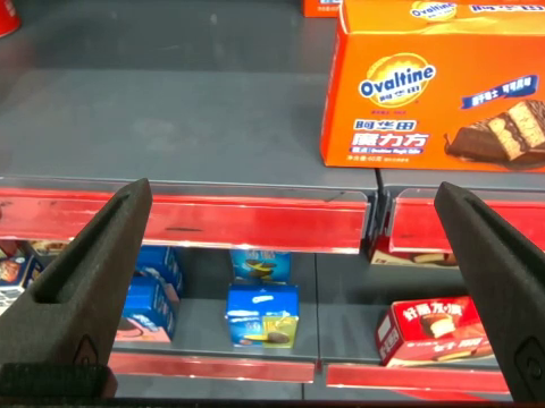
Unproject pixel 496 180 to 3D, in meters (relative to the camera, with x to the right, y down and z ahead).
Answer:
(0.157, -0.016, 0.261)

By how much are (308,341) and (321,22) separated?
0.495 m

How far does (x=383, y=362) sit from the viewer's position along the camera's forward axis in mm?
614

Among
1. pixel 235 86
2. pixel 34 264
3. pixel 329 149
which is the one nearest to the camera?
pixel 329 149

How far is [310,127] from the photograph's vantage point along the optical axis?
0.990 ft

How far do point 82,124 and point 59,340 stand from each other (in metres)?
0.281

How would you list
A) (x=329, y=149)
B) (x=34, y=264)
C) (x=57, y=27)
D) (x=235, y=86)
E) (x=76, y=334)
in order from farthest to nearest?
(x=34, y=264)
(x=57, y=27)
(x=235, y=86)
(x=329, y=149)
(x=76, y=334)

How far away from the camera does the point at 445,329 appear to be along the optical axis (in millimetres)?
528

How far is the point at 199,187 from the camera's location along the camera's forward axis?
265mm

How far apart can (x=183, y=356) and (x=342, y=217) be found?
0.475 m

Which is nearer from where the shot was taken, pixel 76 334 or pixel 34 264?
pixel 76 334

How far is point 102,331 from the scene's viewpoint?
0.085 metres

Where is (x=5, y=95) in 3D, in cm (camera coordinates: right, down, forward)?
(-23.9, -9.7, 32.9)

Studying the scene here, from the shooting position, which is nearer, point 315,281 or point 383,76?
point 383,76

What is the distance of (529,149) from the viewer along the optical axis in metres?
0.249

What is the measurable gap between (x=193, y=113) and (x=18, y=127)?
0.471ft

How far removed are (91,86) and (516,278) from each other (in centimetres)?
35.7

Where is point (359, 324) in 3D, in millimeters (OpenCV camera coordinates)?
(153, 213, 655)

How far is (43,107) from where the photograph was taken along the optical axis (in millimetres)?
320

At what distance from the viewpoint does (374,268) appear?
0.716 m

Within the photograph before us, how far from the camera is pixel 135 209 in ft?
0.348

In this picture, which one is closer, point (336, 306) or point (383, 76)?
point (383, 76)

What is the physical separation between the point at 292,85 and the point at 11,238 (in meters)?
0.259
